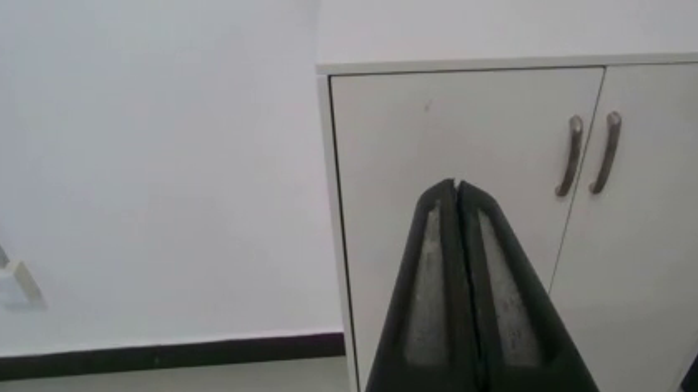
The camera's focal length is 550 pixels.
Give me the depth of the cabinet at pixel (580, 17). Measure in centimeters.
The camera is 51.8 centimeters from the cabinet at pixel (580, 17).
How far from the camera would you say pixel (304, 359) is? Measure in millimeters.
Close to 1114 millimeters.
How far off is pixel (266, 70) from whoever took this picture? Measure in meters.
That's 0.755 meters.
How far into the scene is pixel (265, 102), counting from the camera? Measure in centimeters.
About 78.4 centimeters.
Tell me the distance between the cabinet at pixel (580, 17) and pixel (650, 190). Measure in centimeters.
Somewhere around 19.3 centimeters.
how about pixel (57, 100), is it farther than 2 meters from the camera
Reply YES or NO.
NO
